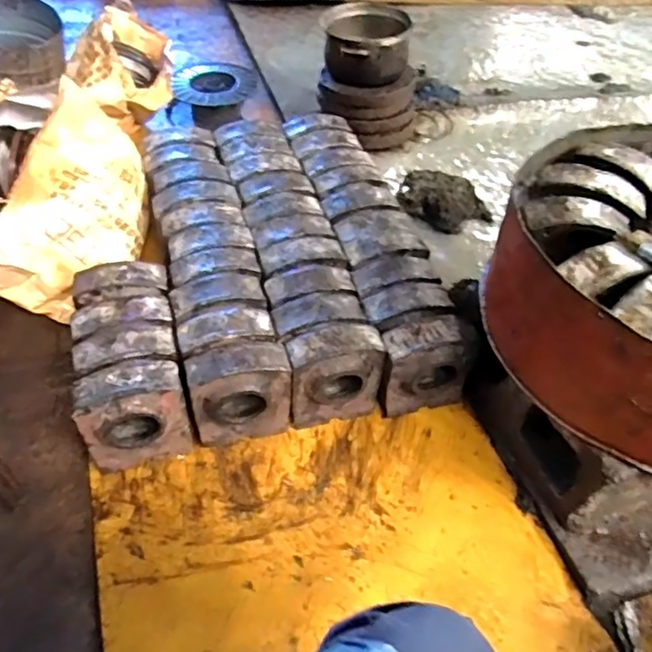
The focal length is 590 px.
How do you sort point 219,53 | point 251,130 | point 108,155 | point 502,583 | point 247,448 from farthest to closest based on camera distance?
point 219,53 → point 251,130 → point 108,155 → point 247,448 → point 502,583

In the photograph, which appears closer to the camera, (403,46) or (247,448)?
(247,448)

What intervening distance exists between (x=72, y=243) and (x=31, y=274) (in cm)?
9.2

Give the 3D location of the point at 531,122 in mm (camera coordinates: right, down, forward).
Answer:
(549, -545, 1583)

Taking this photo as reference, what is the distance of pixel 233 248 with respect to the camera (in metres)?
1.044

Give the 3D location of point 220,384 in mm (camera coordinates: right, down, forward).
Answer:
(-156, 86, 861)

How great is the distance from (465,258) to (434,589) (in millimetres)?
637

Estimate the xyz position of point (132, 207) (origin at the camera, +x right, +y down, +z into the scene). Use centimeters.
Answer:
(-36.9, -22.5, 110.9)

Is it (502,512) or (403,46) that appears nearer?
(502,512)

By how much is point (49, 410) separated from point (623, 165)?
0.990 m

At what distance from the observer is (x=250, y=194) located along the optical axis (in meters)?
1.137

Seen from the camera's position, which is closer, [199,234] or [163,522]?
[163,522]

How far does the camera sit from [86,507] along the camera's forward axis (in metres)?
0.888

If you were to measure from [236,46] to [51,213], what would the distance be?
105.0 centimetres

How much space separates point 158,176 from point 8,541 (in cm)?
70.9

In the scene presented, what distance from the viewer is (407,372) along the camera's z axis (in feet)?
3.061

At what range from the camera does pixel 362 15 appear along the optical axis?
1.386m

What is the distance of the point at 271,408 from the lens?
925 mm

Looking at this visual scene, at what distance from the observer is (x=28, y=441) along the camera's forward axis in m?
0.948

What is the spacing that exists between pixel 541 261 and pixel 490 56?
1.445 meters

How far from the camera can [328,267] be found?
1.047 metres

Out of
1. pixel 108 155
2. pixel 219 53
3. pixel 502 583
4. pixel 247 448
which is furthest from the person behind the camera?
pixel 219 53

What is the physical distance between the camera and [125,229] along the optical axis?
109.9 cm
